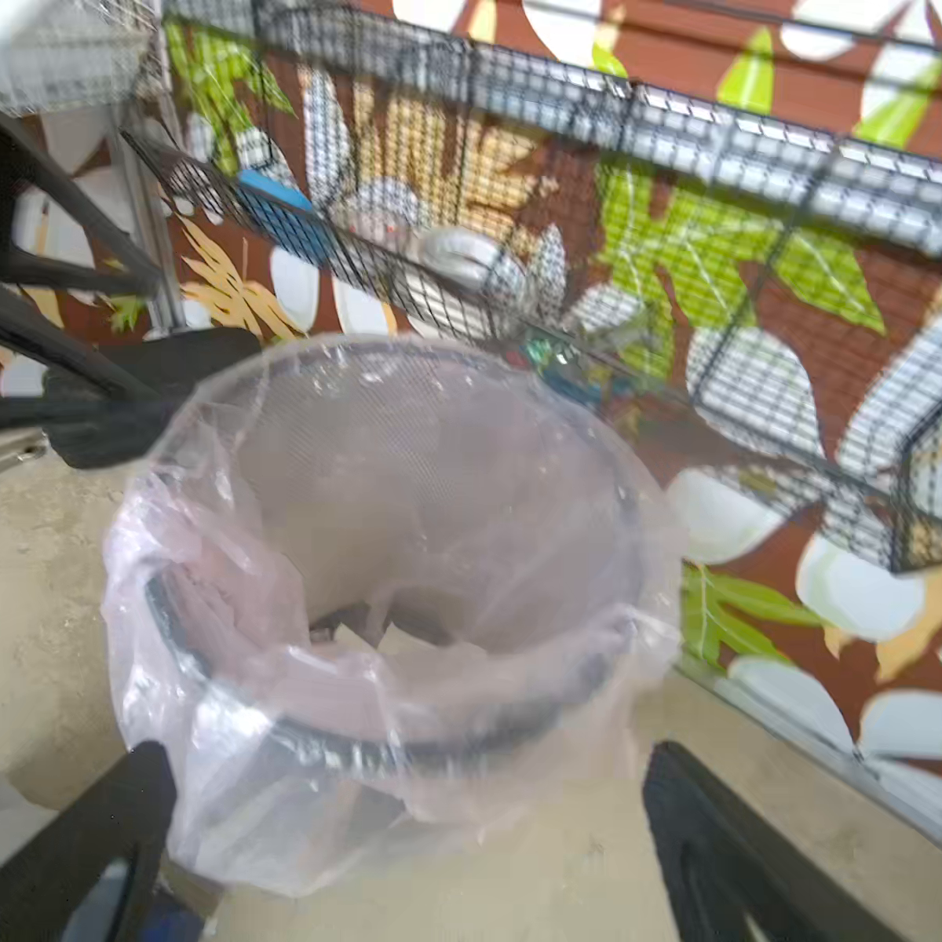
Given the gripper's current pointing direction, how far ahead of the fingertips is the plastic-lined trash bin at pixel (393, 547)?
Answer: 29.7cm
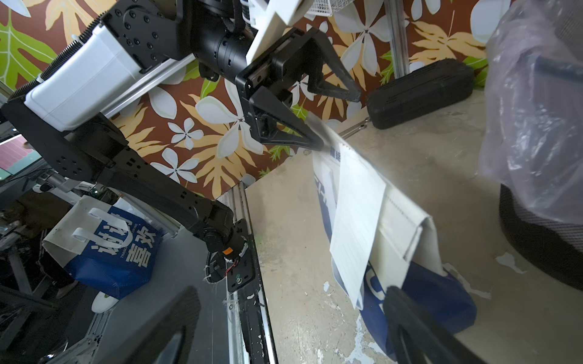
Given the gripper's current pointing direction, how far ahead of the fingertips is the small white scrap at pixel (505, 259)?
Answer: 15.7cm
